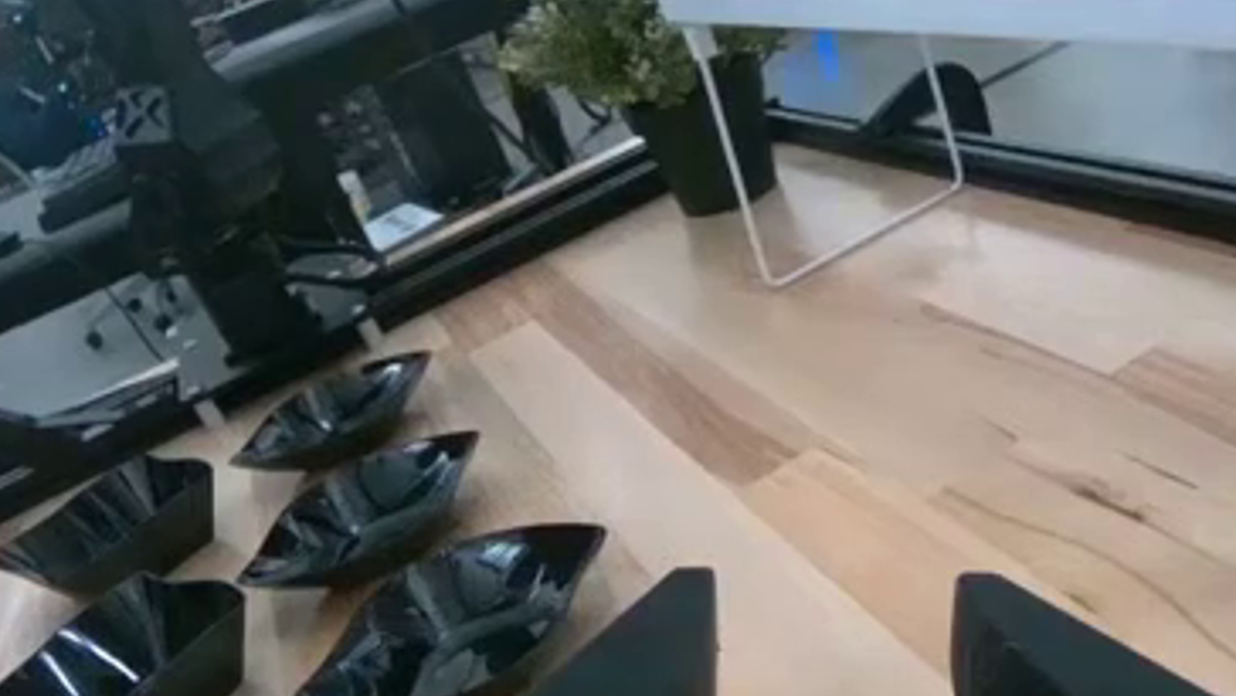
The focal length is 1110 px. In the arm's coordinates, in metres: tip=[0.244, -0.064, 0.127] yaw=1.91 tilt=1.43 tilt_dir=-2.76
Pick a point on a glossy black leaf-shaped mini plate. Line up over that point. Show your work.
Glossy black leaf-shaped mini plate: at (446, 636)
Going straight down, the gripper lands: below the picture
Offset right in the picture ≈ -0.150 m
Offset up in the picture ≈ 0.192 m
Picture right, in the arm's axes = (cos(yaw), sin(yaw)) = (cos(1.91), sin(1.91)) = (-0.333, 0.943)
Picture up, in the arm's axes = (-sin(yaw), cos(yaw)) = (-0.943, -0.333)
Move = offset right * picture right + offset up * picture up = -0.150 * (-0.333, 0.943) + 0.192 * (-0.943, -0.333) = (-0.131, -0.205) m
Goal = tip + move = (0.244, -0.064) + (-0.131, -0.205) = (0.113, -0.269) m
Distance to move = sqrt((-0.131)^2 + (-0.205)^2) = 0.243 m
Lined up before moving (within 0.02 m)? 0.243 >= 0.02, so no
